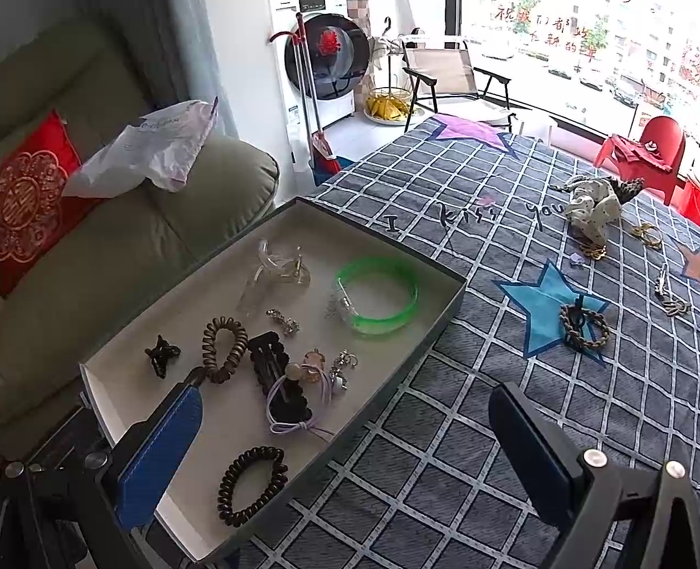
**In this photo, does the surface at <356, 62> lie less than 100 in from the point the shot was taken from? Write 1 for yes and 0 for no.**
1

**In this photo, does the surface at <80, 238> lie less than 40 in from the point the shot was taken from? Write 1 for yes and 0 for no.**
1

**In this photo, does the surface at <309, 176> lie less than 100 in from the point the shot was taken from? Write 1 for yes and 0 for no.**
1

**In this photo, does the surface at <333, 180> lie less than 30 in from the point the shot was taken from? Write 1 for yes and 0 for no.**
1

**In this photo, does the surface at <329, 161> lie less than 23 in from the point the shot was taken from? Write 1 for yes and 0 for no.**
0

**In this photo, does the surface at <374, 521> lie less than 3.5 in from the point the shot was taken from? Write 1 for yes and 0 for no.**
0

